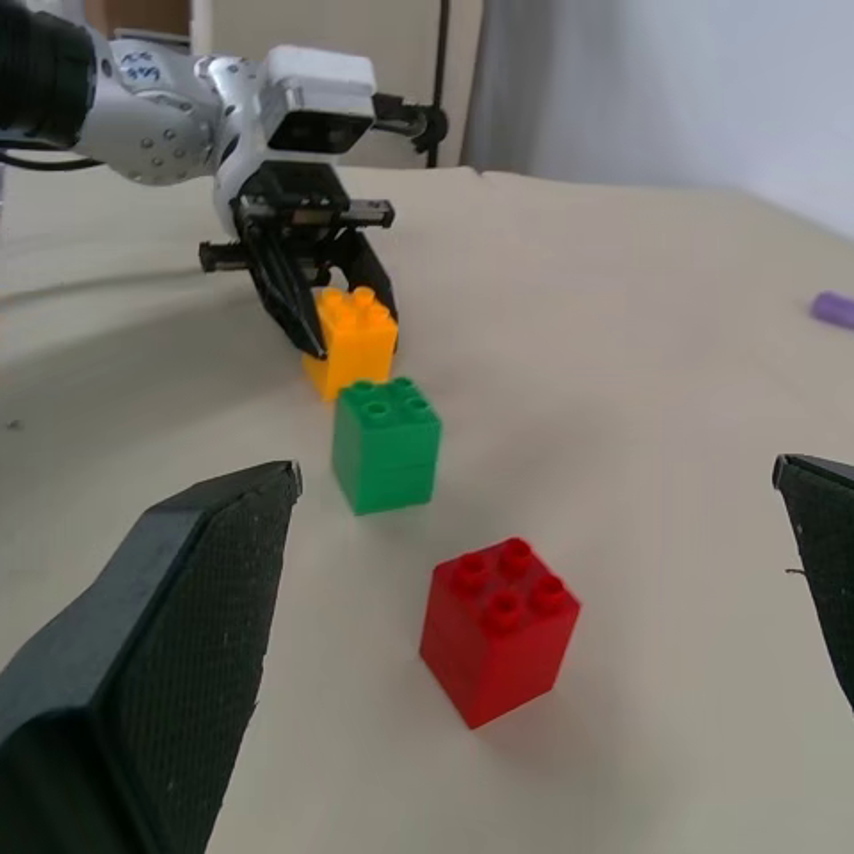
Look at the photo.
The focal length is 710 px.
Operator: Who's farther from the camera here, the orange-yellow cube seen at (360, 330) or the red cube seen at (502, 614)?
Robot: The orange-yellow cube is the farther one.
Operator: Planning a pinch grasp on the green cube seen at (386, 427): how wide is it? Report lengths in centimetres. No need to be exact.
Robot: I'd say 4cm.
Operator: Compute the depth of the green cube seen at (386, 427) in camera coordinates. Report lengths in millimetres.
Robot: I'd say 255mm.
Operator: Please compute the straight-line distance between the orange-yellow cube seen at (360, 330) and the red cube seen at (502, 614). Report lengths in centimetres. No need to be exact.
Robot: ~17cm
